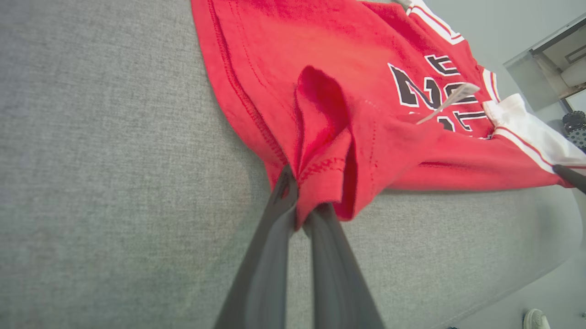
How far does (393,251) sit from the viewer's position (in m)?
0.157

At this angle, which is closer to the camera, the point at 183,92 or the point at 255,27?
the point at 183,92

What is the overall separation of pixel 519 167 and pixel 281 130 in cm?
29.3

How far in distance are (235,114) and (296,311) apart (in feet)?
0.376

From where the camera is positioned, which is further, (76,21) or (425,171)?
(425,171)

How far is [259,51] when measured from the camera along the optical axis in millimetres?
155

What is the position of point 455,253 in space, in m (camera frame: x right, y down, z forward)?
(0.139, 0.082, 0.186)

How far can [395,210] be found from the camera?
0.544 feet

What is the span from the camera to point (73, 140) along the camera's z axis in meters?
0.095

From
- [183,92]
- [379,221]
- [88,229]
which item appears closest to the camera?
[88,229]

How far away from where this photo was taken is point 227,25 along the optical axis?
14.8 centimetres

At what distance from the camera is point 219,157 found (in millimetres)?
121

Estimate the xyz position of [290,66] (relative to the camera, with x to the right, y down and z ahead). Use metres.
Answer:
(-0.001, -0.066, 0.161)

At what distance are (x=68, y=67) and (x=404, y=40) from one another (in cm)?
27.8

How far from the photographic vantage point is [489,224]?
8.64 inches

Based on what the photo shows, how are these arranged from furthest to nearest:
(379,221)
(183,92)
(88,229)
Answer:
(379,221) > (183,92) > (88,229)

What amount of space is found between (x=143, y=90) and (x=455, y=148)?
0.256m

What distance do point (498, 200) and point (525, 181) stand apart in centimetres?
5.8

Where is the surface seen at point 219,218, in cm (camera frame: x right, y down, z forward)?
(-3.7, 3.1, 11.4)

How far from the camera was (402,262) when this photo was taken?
15.9cm

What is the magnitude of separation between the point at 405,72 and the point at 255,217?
207mm

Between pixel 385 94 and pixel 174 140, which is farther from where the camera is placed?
pixel 385 94

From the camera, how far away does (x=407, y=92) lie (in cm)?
21.3
